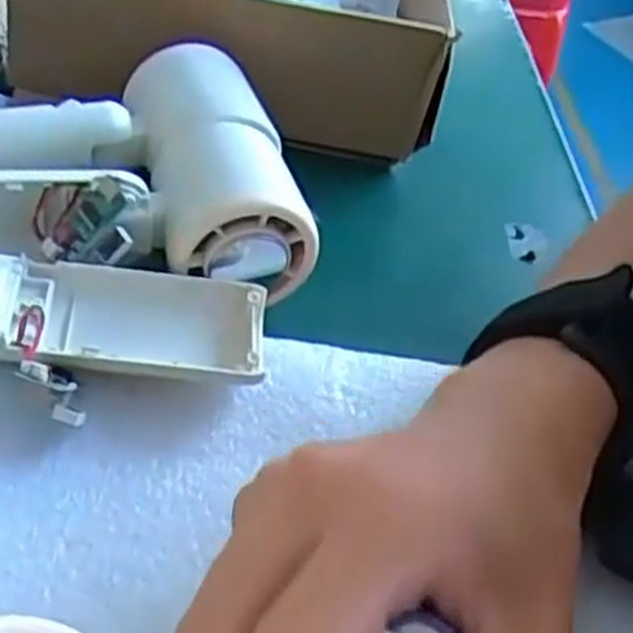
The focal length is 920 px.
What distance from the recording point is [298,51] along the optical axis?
1.330 feet

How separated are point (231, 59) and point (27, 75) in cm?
10.4

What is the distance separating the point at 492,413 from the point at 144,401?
0.114m

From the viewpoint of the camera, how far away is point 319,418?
318mm

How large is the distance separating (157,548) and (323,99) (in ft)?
0.768

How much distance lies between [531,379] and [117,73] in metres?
0.248

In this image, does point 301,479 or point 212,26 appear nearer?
point 301,479

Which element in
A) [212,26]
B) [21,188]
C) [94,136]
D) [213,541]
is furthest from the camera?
[212,26]

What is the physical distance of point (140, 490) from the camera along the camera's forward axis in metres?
0.283

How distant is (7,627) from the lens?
19.1 centimetres

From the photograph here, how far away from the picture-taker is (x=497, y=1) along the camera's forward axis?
0.610 meters

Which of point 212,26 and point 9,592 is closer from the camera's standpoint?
point 9,592

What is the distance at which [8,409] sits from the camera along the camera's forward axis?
0.290m

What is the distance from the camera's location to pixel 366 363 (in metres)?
0.342

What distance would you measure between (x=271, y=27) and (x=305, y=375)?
162 millimetres

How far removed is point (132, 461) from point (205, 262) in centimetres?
8.1

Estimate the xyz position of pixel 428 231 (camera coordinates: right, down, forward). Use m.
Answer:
(0.052, -0.040, 0.434)

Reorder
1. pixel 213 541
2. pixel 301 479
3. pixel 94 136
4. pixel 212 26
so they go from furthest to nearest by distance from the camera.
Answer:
pixel 212 26, pixel 94 136, pixel 213 541, pixel 301 479

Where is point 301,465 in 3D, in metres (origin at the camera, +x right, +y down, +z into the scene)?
(-0.004, 0.034, 0.213)

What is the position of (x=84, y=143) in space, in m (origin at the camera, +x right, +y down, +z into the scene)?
(-0.091, -0.068, 0.350)

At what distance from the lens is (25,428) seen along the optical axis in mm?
287

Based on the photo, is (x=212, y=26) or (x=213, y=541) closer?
(x=213, y=541)

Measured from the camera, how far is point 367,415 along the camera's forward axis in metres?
0.324
